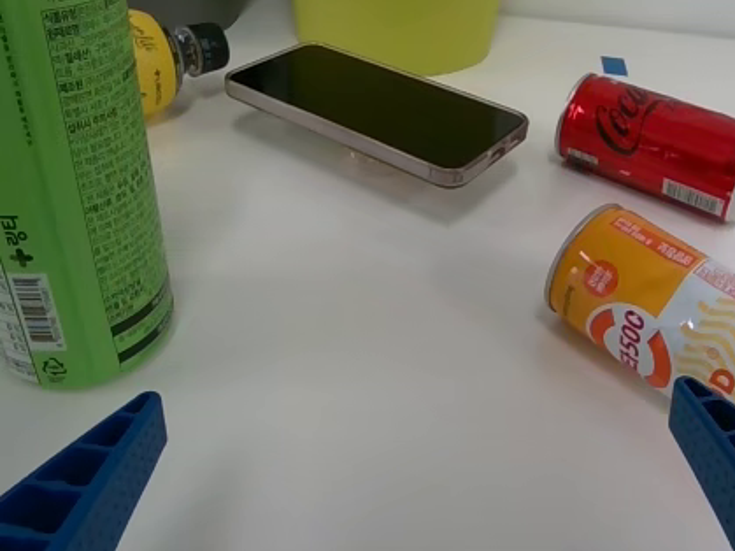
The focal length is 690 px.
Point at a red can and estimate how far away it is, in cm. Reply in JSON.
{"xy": [718, 165], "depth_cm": 34.4}
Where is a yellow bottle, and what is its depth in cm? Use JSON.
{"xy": [162, 60], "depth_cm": 39.3}
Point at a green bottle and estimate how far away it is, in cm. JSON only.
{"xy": [83, 276], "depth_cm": 21.8}
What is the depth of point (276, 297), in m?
0.29
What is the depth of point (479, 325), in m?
0.29
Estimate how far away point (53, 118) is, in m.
0.19
